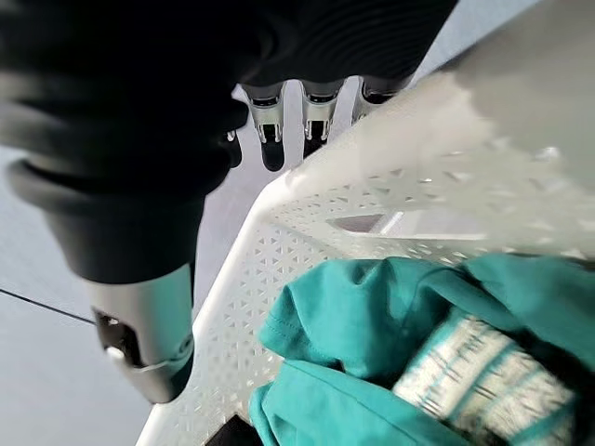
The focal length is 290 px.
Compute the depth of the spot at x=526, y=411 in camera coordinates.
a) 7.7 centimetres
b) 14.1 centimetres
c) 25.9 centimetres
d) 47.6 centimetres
a) 7.7 centimetres
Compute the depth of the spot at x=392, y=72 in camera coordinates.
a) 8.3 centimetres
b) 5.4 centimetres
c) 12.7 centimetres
a) 8.3 centimetres
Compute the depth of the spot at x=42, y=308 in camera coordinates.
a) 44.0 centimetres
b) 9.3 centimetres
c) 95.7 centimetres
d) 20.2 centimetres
a) 44.0 centimetres
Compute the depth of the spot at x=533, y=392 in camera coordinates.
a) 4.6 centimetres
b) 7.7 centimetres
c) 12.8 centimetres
b) 7.7 centimetres
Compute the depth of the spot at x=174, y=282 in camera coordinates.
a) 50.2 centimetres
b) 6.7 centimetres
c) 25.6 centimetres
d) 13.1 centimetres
b) 6.7 centimetres
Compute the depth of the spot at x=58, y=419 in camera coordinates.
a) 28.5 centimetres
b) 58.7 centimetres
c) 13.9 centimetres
b) 58.7 centimetres
